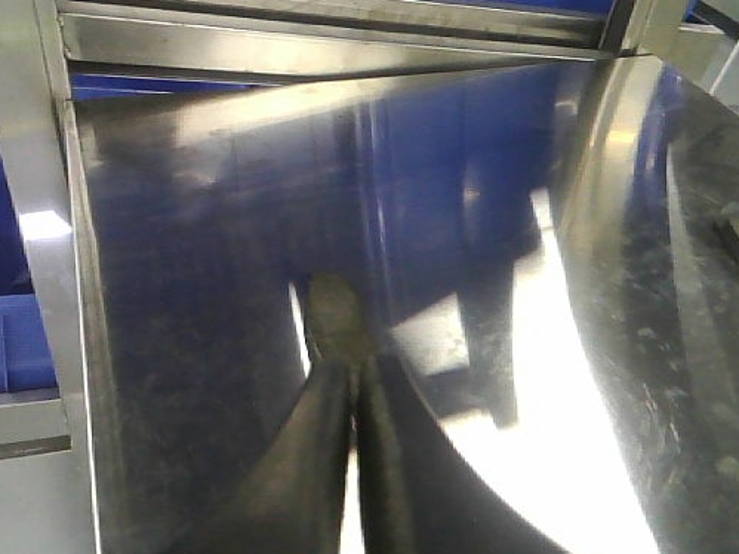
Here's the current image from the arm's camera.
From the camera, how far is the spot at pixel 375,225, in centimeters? 51.9 cm
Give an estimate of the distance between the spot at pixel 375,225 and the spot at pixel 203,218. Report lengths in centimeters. 12.1 cm
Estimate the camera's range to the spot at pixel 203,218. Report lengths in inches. 19.9 in
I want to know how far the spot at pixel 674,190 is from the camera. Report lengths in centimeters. 59.7 cm
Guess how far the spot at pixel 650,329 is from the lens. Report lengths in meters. 0.470 m
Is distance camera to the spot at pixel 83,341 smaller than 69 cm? Yes
